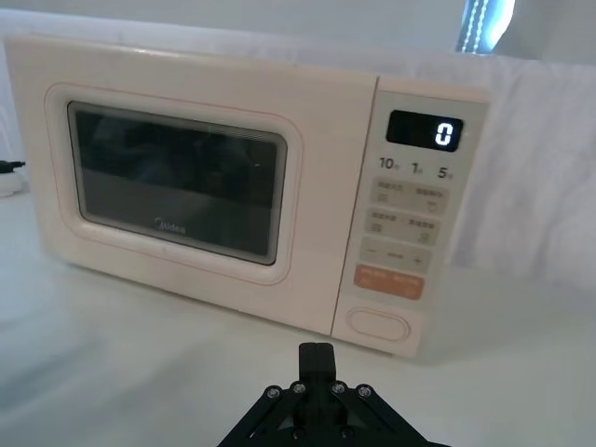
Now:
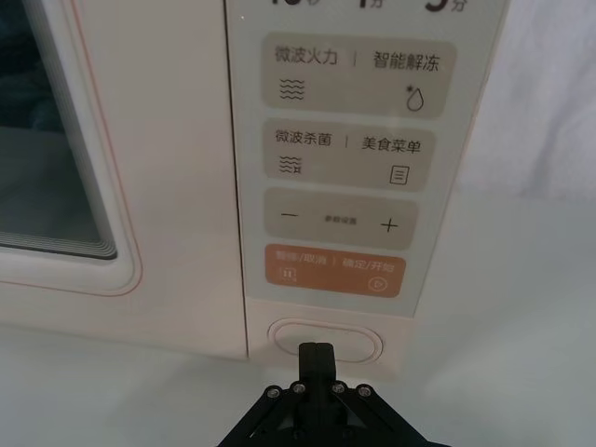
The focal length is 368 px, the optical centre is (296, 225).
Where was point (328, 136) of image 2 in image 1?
[394, 217]
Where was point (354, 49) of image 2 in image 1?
[409, 186]
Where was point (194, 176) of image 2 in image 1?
[330, 227]
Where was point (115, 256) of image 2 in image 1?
[272, 264]
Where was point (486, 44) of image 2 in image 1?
[460, 190]
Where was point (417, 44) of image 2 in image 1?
[434, 187]
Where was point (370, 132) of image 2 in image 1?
[412, 218]
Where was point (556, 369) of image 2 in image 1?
[517, 374]
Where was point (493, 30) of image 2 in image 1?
[462, 186]
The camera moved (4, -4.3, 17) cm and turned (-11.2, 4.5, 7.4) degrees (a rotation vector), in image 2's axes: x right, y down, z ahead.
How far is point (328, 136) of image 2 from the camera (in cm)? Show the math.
Match in image 1: (394, 217)
Lens distortion: small
Corrected for the turn = (394, 217) rotated by (11.2, -4.5, -7.4) degrees = (359, 134)
Shift in x = 359 - 328 = 31 px
Pixels from centre = 359 - 296 = 63 px
Depth = (focal length · move right - pixels from centre · move ahead) / shift = (368 · 4 - 63 · 17) / 31 = (1472 - 1071) / 31 = 401 / 31 = 12.9 cm
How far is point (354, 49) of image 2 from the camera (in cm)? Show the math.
Match in image 1: (409, 186)
Lens distortion: small
Corrected for the turn = (409, 186) rotated by (11.2, -4.5, -7.4) degrees = (372, 100)
Shift in y = 100 - 49 = 51 px
Pixels from centre = 100 - 225 = -125 px
Depth = (focal length · move down - pixels from centre · move ahead) / shift = (368 · (-4.3) - (-125) · 17) / 51 = (-1582.4 - (-2125)) / 51 = 542.6 / 51 = 10.6 cm
